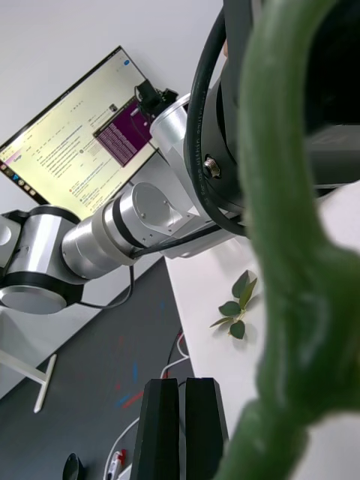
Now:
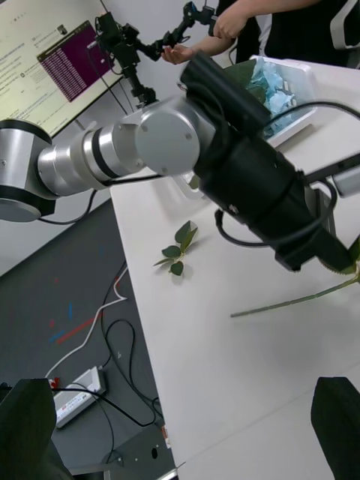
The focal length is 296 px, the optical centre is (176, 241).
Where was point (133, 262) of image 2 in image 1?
[189, 324]
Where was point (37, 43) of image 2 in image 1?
[93, 122]
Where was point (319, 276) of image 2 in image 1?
out of view
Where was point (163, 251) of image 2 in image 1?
[221, 308]
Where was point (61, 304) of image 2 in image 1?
[126, 365]
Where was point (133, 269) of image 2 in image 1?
[189, 333]
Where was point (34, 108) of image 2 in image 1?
[92, 177]
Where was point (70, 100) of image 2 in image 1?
[123, 166]
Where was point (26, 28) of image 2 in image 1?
[83, 113]
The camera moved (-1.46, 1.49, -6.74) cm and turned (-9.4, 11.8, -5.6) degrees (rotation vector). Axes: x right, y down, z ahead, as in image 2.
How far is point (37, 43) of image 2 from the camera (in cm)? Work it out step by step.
Match in image 1: (93, 122)
Lens distortion: small
Corrected for the turn = (93, 122) rotated by (9.4, -11.8, 5.6) degrees = (28, 35)
Parallax in x = 28 - 37 = -9 px, too small to triangulate
Depth by eye: about 166.1 cm
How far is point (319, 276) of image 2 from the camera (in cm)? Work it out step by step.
Match in image 1: out of view, so can't triangulate
Depth by eye: about 44.0 cm
